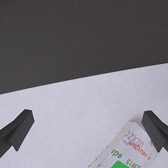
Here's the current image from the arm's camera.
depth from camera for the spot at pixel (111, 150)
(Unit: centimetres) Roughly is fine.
~21 cm
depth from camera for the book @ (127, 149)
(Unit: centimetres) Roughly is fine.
~20 cm
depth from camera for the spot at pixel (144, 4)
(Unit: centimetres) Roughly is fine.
~147 cm
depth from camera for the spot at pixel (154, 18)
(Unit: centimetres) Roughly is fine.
~145 cm
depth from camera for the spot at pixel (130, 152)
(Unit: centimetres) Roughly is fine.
~20 cm
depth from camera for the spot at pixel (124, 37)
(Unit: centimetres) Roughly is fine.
~125 cm
